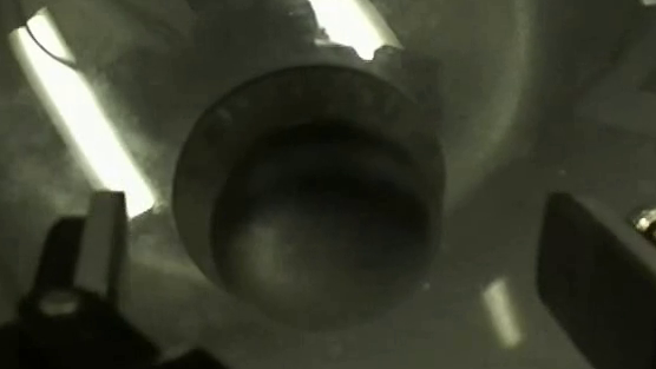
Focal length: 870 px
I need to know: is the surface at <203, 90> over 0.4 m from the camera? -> no
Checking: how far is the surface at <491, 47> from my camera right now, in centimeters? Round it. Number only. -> 31
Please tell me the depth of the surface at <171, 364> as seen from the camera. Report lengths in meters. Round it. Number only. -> 0.10
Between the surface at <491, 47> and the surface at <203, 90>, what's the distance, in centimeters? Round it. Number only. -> 10
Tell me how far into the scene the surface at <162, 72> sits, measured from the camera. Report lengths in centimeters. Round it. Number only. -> 30
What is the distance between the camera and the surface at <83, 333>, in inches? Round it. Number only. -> 4
